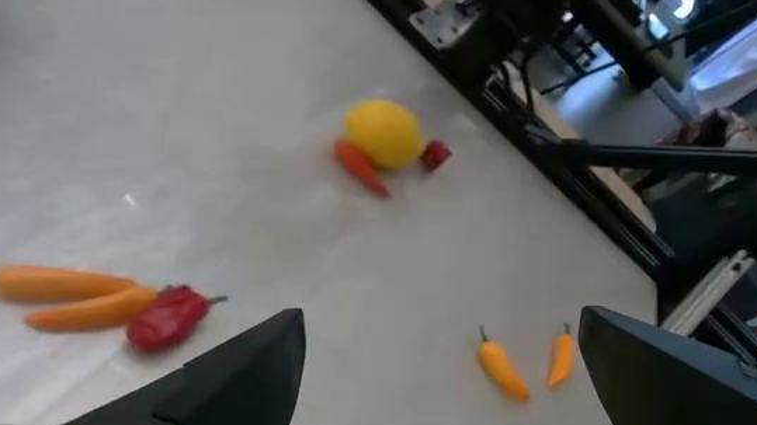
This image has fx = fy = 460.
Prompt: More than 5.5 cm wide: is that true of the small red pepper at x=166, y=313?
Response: Nope

